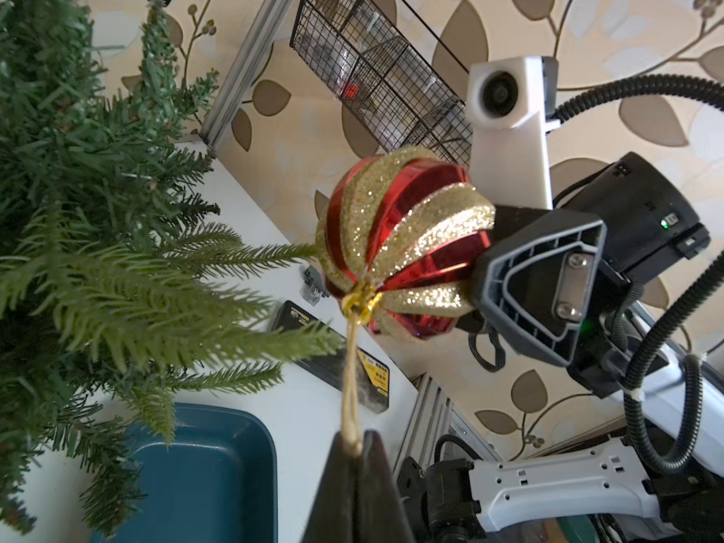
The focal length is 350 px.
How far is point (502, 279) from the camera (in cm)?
14.4
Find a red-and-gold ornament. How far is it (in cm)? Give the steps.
Position in the image: (406, 223)
Edge pixels: (378, 331), (425, 149)
Span in the image = sqrt((425 - 378)^2 + (331 - 149)^2) = 188 px
Physical span ≈ 7.6 cm
Depth = focal length * physical span / span in the image = 350 * 7.6 / 188 = 14.1 cm
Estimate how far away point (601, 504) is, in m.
0.424
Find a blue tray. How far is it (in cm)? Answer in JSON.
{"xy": [207, 521], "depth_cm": 38.1}
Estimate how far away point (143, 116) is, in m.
0.147
